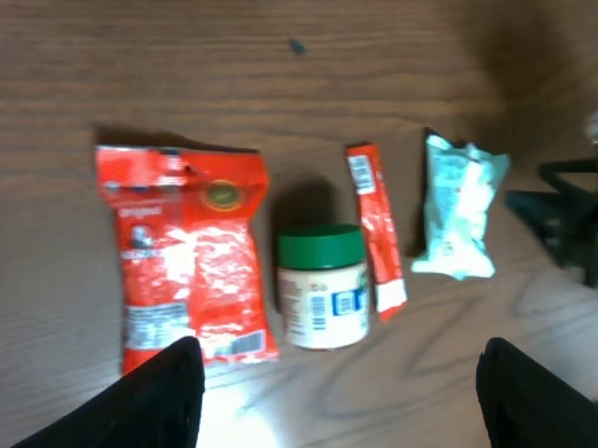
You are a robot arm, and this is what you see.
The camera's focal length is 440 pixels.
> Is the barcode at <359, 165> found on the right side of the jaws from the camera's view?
Yes.
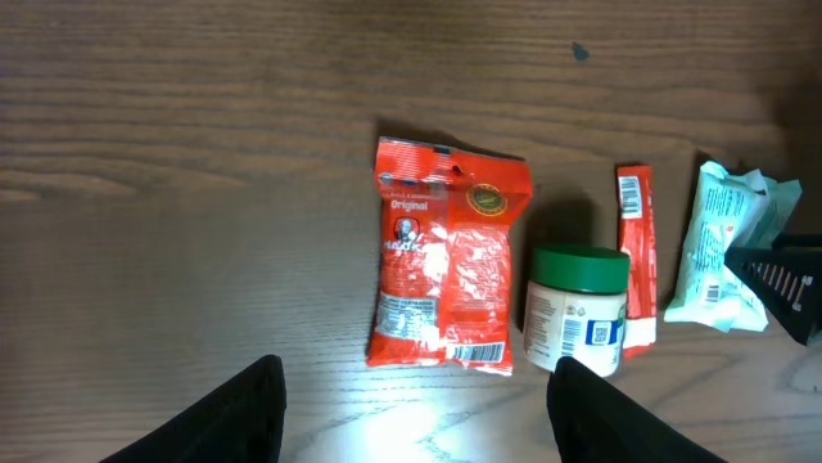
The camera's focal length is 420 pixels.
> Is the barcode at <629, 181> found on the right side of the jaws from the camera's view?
Yes.
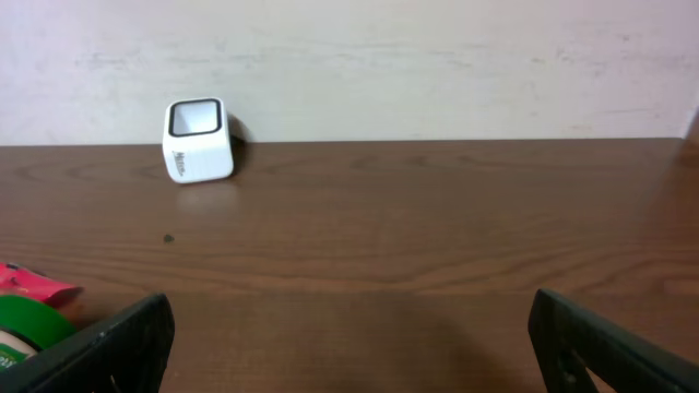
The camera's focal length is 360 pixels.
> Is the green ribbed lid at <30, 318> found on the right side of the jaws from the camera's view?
No.
